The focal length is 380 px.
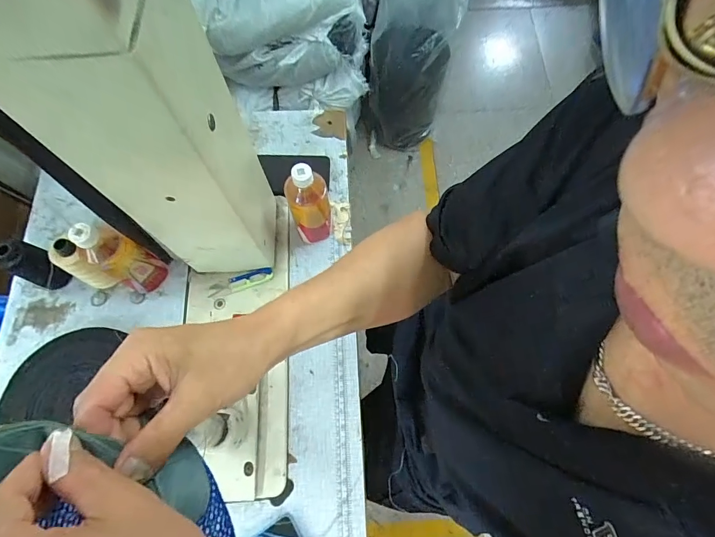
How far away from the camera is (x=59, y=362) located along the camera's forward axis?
586 mm

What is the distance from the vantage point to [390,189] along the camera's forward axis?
1.489 meters

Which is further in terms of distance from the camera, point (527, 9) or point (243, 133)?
point (527, 9)

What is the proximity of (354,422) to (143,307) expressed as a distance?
1.365 ft

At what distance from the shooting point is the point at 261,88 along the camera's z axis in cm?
119.8

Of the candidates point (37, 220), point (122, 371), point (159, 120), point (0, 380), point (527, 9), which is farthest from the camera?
point (527, 9)

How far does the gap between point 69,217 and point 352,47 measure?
0.829 m

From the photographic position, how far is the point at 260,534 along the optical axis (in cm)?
53.8

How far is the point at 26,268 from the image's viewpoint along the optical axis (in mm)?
606

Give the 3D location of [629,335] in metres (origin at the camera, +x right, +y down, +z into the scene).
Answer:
(0.136, 0.033, 0.189)

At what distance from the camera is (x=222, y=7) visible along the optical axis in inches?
39.44

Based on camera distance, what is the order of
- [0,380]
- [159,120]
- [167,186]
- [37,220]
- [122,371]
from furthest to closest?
[37,220], [0,380], [167,186], [159,120], [122,371]

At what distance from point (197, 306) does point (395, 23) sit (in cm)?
87.1

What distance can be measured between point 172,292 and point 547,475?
63.3cm

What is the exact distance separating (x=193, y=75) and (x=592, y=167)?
367 mm

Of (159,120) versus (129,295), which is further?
(129,295)

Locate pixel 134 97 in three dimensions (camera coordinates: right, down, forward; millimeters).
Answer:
(-183, -140, 311)

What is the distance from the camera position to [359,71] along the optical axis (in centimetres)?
118.8

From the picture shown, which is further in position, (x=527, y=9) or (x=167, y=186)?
(x=527, y=9)

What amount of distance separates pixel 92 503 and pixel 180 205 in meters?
0.352

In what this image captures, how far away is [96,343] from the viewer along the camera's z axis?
0.613 metres

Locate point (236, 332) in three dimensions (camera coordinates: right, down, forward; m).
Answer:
(-0.082, 0.044, 0.258)

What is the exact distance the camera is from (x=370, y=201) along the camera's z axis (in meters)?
1.497
